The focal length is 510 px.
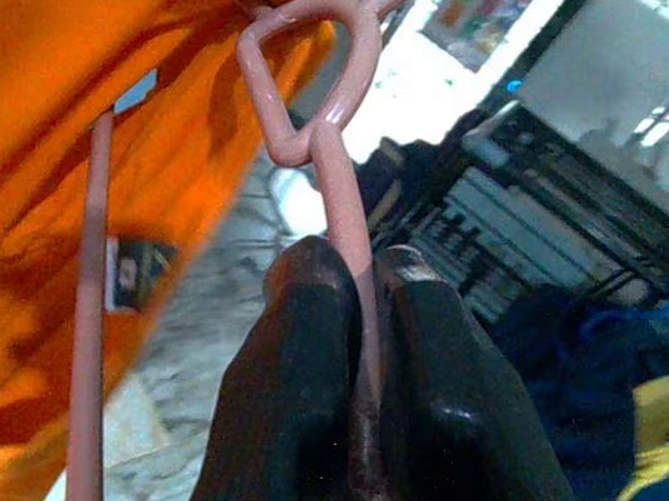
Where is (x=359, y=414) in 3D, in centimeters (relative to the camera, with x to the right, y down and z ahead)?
(0.4, 2.4, 7.5)

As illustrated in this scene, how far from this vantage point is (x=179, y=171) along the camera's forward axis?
0.190 metres

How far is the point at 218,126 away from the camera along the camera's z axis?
18.8cm

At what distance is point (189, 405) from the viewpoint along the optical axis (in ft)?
3.447

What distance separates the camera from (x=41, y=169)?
168mm

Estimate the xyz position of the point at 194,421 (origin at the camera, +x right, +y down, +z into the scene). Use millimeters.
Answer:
(-291, 355, 1029)

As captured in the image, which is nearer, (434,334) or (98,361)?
(434,334)

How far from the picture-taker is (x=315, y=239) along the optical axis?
0.086 m

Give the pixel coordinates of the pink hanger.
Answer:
(331, 170)

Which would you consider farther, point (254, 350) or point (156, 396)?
point (156, 396)

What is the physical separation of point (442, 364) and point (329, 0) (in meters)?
0.101

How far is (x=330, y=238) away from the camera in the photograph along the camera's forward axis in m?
0.091

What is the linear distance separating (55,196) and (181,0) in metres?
0.086

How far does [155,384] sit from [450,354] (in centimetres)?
108.6

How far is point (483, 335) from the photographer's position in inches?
2.75

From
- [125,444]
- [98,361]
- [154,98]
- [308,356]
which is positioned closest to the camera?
[308,356]

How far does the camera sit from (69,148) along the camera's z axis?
0.575 ft

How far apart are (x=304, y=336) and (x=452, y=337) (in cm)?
1.9
